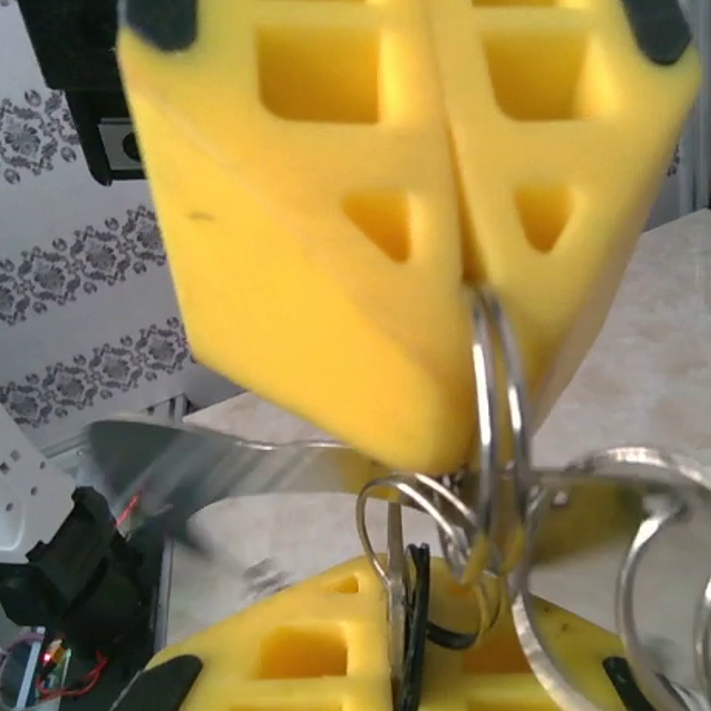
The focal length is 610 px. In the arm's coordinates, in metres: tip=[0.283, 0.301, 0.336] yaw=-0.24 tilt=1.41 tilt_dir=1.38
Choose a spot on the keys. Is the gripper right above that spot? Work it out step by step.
Keys: pixel (410, 640)
Going straight down, the gripper lands at: (406, 590)
Gap right in the image: about 0.005 m
Gap up in the image: about -0.018 m
Image right, in the arm's axes = (cos(yaw), sin(yaw)) = (cos(-0.24), sin(-0.24)) = (0.971, -0.238)
Image up, in the arm's axes = (-sin(yaw), cos(yaw)) = (0.238, 0.971)
Move = gap right * image right + gap up * image up = 0.005 * (0.971, -0.238) + (-0.018) * (0.238, 0.971) = (0.001, -0.019) m
New position = tip + move = (0.283, 0.301) + (0.001, -0.019) = (0.284, 0.282) m
Distance to move = sqrt(0.001^2 + (-0.019)^2) = 0.019 m
Lined up (within 0.02 m)? 0.019 < 0.02, so yes
